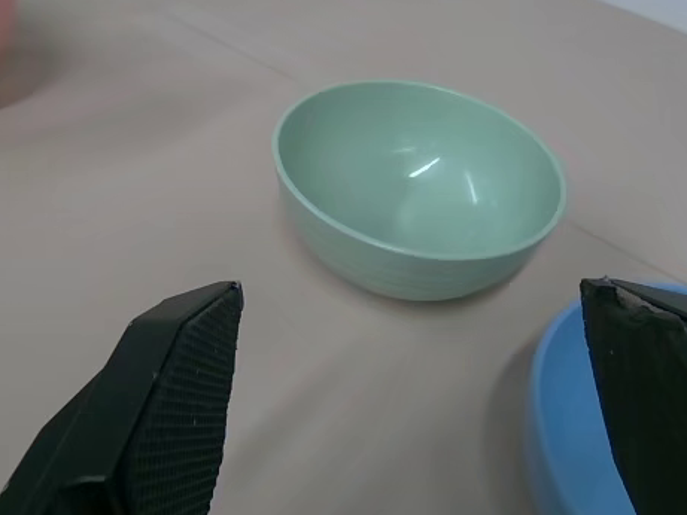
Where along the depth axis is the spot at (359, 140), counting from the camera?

30.3cm or so.

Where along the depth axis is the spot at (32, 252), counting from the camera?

26.4cm or so.

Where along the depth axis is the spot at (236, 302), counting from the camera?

10.3cm or so.

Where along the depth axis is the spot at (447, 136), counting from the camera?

31.0cm or so.

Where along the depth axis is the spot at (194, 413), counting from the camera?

7.9cm or so.

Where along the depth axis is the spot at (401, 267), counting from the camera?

22.5cm or so.

